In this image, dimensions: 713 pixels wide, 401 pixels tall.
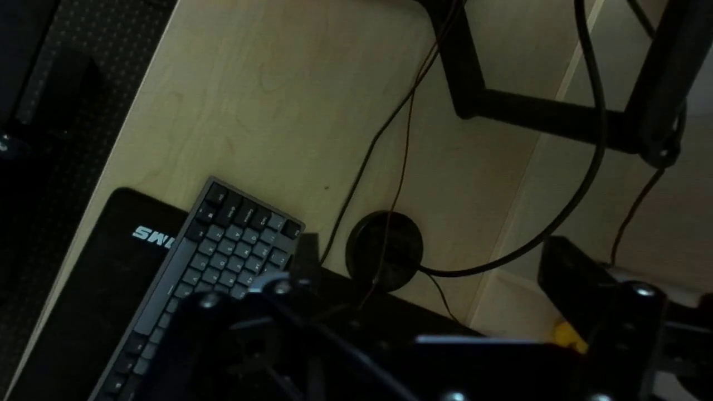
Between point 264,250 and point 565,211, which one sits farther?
point 264,250

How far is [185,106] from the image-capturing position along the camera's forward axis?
479mm

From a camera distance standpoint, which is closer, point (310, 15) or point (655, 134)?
point (655, 134)

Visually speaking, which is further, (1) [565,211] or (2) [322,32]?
(2) [322,32]

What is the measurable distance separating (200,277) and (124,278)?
8.5 cm

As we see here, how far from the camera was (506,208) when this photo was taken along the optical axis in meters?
0.702

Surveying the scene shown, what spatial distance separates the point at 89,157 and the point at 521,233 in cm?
109.6

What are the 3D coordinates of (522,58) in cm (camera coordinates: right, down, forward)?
(27.3, -23.9, 67.3)

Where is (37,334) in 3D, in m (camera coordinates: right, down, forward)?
(-0.349, 0.144, 0.447)

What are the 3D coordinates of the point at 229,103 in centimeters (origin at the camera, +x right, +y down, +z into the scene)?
(-15.5, -12.2, 49.8)

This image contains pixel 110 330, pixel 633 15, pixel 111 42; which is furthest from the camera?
pixel 111 42

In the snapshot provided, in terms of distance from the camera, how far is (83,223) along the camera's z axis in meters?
0.453

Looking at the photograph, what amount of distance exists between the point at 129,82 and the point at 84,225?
817 mm

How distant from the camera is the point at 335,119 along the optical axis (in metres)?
0.556

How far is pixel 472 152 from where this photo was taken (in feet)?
2.157

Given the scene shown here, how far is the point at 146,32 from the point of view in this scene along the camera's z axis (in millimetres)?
1113

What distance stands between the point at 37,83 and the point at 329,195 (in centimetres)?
94.2

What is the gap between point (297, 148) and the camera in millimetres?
540

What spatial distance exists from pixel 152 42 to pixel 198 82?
0.796m

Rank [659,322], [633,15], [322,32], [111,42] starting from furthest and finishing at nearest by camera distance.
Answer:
1. [111,42]
2. [633,15]
3. [322,32]
4. [659,322]

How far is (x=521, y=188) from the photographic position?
2.315 feet

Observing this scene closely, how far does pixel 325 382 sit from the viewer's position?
99 mm

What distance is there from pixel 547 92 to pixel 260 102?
1.624 feet
